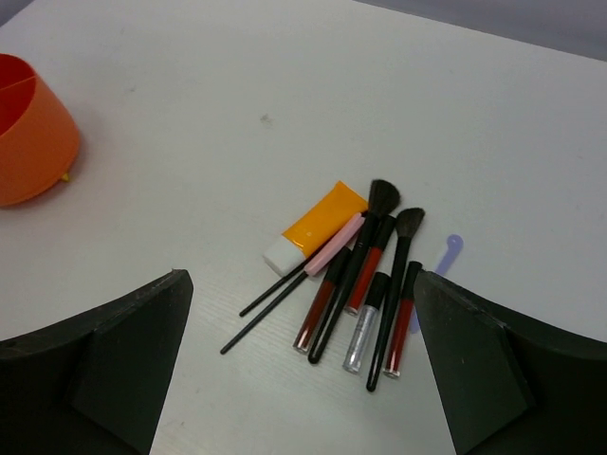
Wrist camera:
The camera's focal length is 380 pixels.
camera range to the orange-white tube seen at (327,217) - 36.5 cm.
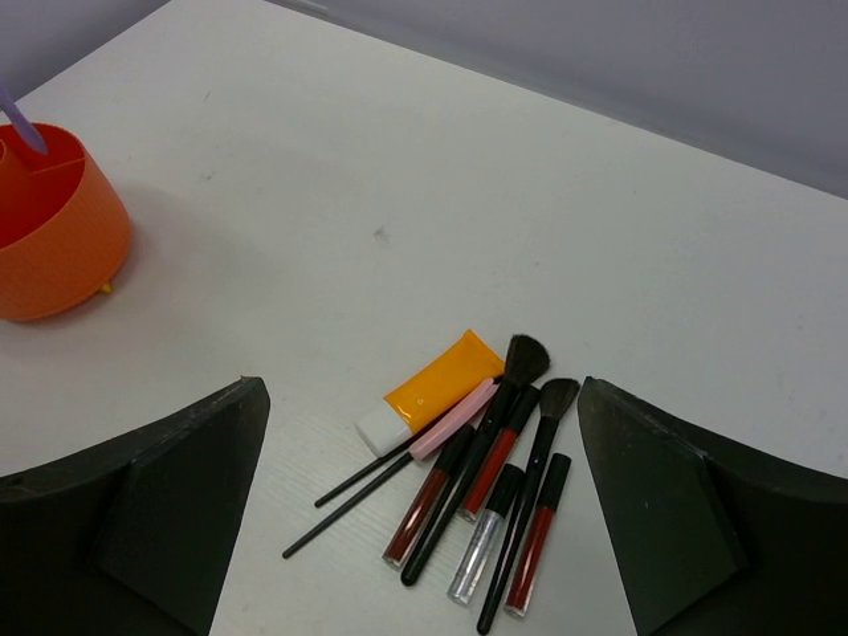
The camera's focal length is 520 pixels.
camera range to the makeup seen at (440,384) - 37.4 cm.
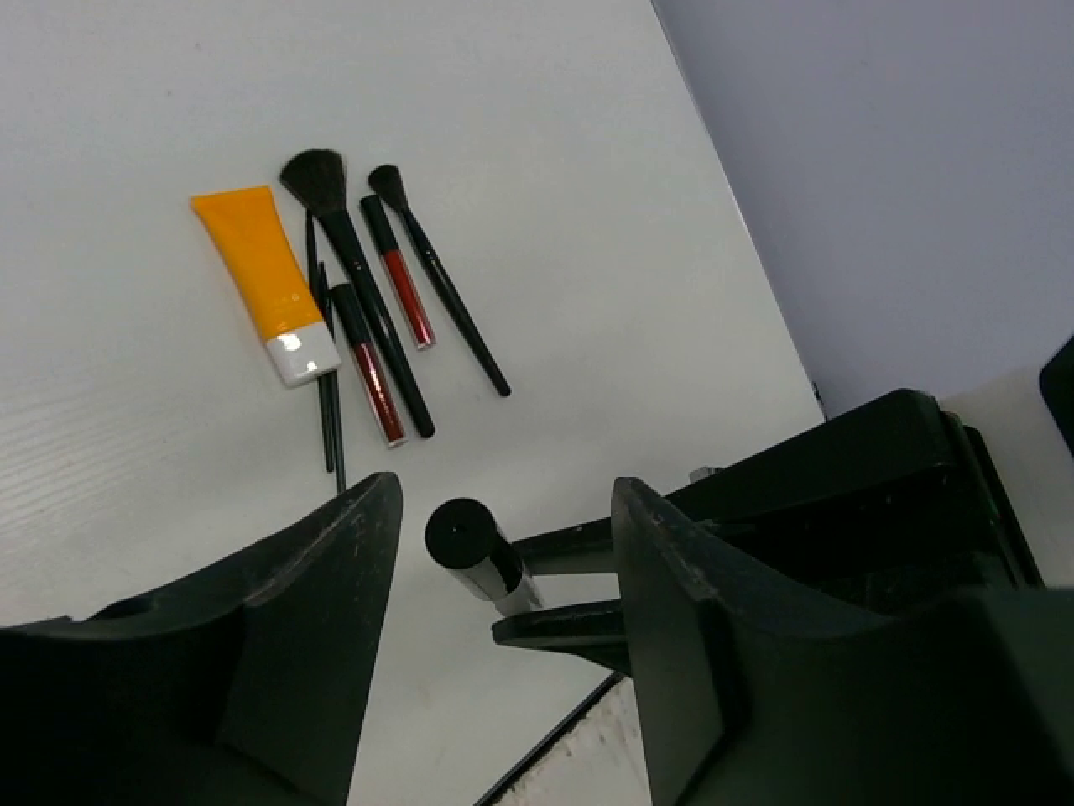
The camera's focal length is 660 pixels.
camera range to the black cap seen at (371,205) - 41.7 cm.
